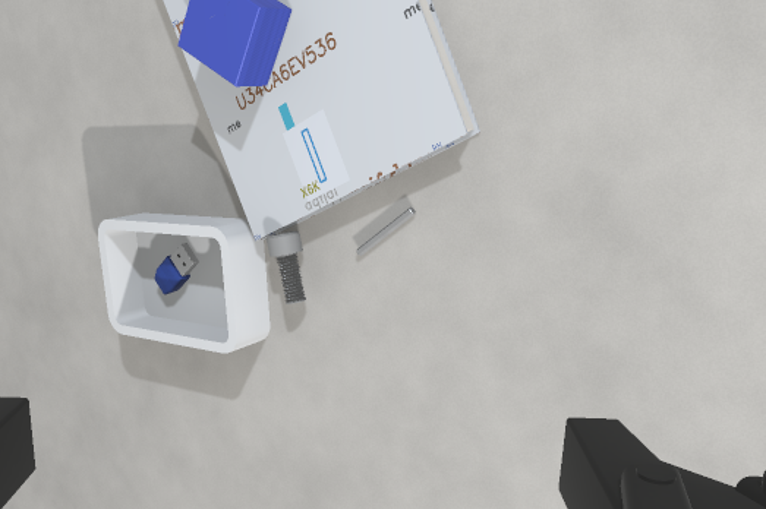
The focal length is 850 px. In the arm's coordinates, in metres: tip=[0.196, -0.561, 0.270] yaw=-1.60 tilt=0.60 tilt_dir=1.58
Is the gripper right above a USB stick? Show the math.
USB stick: at (176, 269)
Spot straight below the gripper: (688, 232)
Gap right in the image ~ -0.243 m
Gap up in the image ~ -0.053 m
Image right, in the arm's axes = (cos(yaw), sin(yaw)) = (cos(-1.60), sin(-1.60)) = (-0.029, -1.000)
Image up, in the arm's axes = (-sin(yaw), cos(yaw)) = (1.000, -0.029)
Move = gap right * image right + gap up * image up = -0.243 * (-0.029, -1.000) + (-0.053) * (1.000, -0.029) = (-0.046, 0.245) m
Target = tip + move = (0.196, -0.561) + (-0.046, 0.245) = (0.150, -0.316) m
Distance to move = sqrt((-0.046)**2 + 0.245**2) = 0.249 m
Lined up (within 0.02 m)? 0.249 >= 0.02, so no
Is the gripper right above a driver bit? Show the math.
Driver bit: at (385, 231)
Spot straight below the gripper: (688, 232)
Gap right in the image ~ -0.121 m
Gap up in the image ~ -0.017 m
Image right, in the arm's axes = (cos(yaw), sin(yaw)) = (cos(-1.60), sin(-1.60)) = (-0.029, -1.000)
Image up, in the arm's axes = (-sin(yaw), cos(yaw)) = (1.000, -0.029)
Move = gap right * image right + gap up * image up = -0.121 * (-0.029, -1.000) + (-0.017) * (1.000, -0.029) = (-0.013, 0.121) m
Target = tip + move = (0.196, -0.561) + (-0.013, 0.121) = (0.183, -0.440) m
Distance to move = sqrt((-0.013)**2 + 0.121**2) = 0.122 m
Lined up (within 0.02 m)? 0.122 >= 0.02, so no
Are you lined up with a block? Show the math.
Block: at (236, 37)
Spot straight below the gripper: (688, 232)
Gap right in the image ~ -0.178 m
Gap up in the image ~ 0.059 m
Image right, in the arm's axes = (cos(yaw), sin(yaw)) = (cos(-1.60), sin(-1.60)) = (-0.029, -1.000)
Image up, in the arm's axes = (-sin(yaw), cos(yaw)) = (1.000, -0.029)
Move = gap right * image right + gap up * image up = -0.178 * (-0.029, -1.000) + 0.059 * (1.000, -0.029) = (0.064, 0.176) m
Target = tip + move = (0.196, -0.561) + (0.064, 0.176) = (0.260, -0.385) m
Distance to move = sqrt(0.064**2 + 0.176**2) = 0.187 m
Lined up (within 0.02 m)? 0.187 >= 0.02, so no
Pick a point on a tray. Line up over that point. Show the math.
Tray: at (198, 294)
Spot straight below the gripper: (688, 232)
Gap right in the image ~ -0.234 m
Gap up in the image ~ -0.066 m
Image right, in the arm's axes = (cos(yaw), sin(yaw)) = (cos(-1.60), sin(-1.60)) = (-0.029, -1.000)
Image up, in the arm's axes = (-sin(yaw), cos(yaw)) = (1.000, -0.029)
Move = gap right * image right + gap up * image up = -0.234 * (-0.029, -1.000) + (-0.066) * (1.000, -0.029) = (-0.059, 0.236) m
Target = tip + move = (0.196, -0.561) + (-0.059, 0.236) = (0.137, -0.325) m
Distance to move = sqrt((-0.059)**2 + 0.236**2) = 0.243 m
Already lined up (within 0.02 m)? 0.243 >= 0.02, so no
